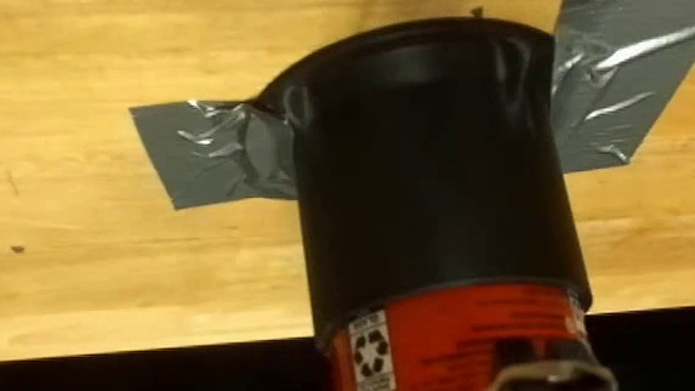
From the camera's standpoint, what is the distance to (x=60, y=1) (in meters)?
0.21

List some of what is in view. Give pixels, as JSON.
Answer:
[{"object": "band", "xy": [536, 368]}]

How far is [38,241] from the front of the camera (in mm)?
330

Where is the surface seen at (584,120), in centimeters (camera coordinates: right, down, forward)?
(7.9, -2.5, 29.7)

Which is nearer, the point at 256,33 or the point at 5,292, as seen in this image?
the point at 256,33

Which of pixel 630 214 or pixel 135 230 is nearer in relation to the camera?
pixel 135 230

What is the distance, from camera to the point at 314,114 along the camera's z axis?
0.799 feet

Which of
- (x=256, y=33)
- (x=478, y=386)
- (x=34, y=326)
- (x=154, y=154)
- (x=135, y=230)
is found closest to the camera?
(x=478, y=386)

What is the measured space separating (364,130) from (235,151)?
0.06 meters

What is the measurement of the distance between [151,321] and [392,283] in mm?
240

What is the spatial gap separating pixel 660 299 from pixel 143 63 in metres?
0.37

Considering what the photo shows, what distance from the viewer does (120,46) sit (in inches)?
8.93

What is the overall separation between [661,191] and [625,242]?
5.6 centimetres

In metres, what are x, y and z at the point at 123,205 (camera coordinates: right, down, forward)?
(-0.077, 0.004, 0.312)

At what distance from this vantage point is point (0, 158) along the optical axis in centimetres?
27.0

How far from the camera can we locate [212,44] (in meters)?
0.23

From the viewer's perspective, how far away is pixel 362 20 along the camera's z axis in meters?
0.23

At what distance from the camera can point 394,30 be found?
0.761 feet
